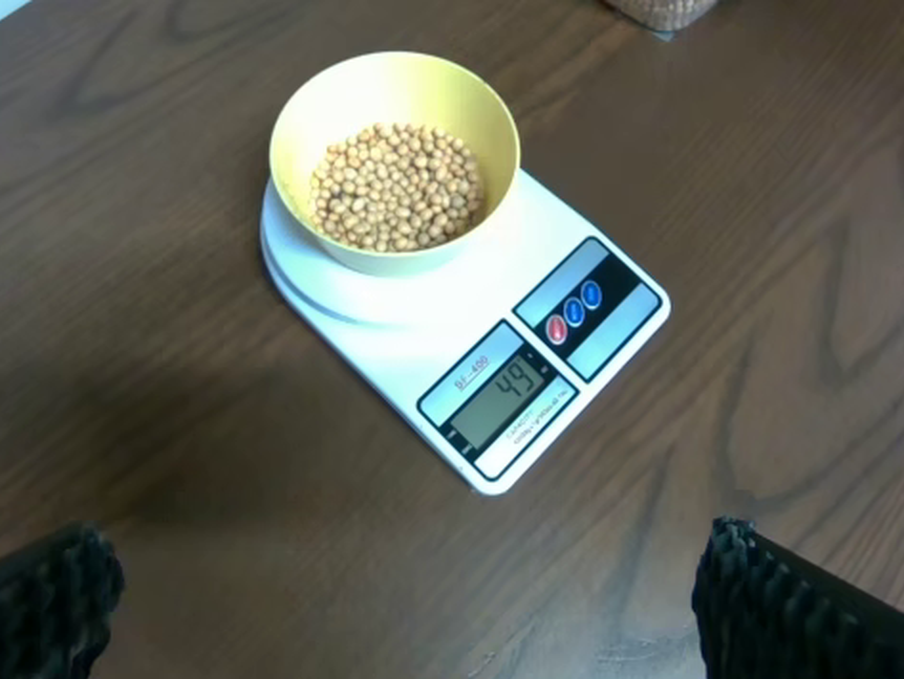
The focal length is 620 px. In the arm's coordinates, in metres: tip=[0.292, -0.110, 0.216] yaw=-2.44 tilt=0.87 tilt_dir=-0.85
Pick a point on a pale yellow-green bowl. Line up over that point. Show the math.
Pale yellow-green bowl: at (394, 159)
Spot straight below the gripper: (419, 599)
Gap right in the image ≈ -0.014 m
Gap up in the image ≈ 0.215 m
Image right, in the arm's axes = (cos(yaw), sin(yaw)) = (cos(-2.44), sin(-2.44)) = (-0.764, -0.645)
Image up, in the arm's axes = (-sin(yaw), cos(yaw)) = (0.645, -0.764)
Move = gap right × image right + gap up × image up = -0.014 × (-0.764, -0.645) + 0.215 × (0.645, -0.764) = (0.149, -0.155) m
New position = tip + move = (0.292, -0.110) + (0.149, -0.155) = (0.441, -0.265) m
Distance to move = √(0.149² + (-0.155)²) = 0.215 m
Lined up before the move (within 0.02 m)? 0.215 ≥ 0.02, so no
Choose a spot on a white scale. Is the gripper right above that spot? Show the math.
White scale: at (551, 364)
Spot straight below the gripper: (419, 599)
Gap right in the image ≈ 0.068 m
Gap up in the image ≈ 0.113 m
Image right, in the arm's axes = (cos(yaw), sin(yaw)) = (cos(-2.44), sin(-2.44)) = (-0.764, -0.645)
Image up, in the arm's axes = (-sin(yaw), cos(yaw)) = (0.645, -0.764)
Move = gap right × image right + gap up × image up = 0.068 × (-0.764, -0.645) + 0.113 × (0.645, -0.764) = (0.021, -0.130) m
New position = tip + move = (0.292, -0.110) + (0.021, -0.130) = (0.313, -0.240) m
Distance to move = √(0.021² + (-0.130)²) = 0.132 m
Lined up (within 0.02 m)? 0.132 ≥ 0.02, so no
